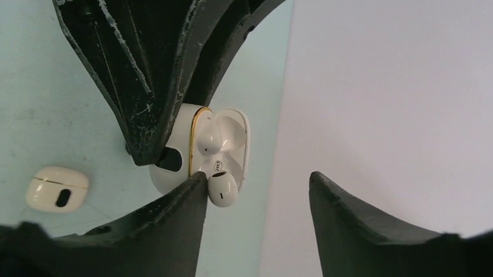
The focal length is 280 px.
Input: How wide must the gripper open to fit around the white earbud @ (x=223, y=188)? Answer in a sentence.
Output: That'd be about 1.5 centimeters.
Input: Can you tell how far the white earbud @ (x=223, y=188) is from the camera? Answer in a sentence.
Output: The white earbud @ (x=223, y=188) sits about 14.2 centimeters away.
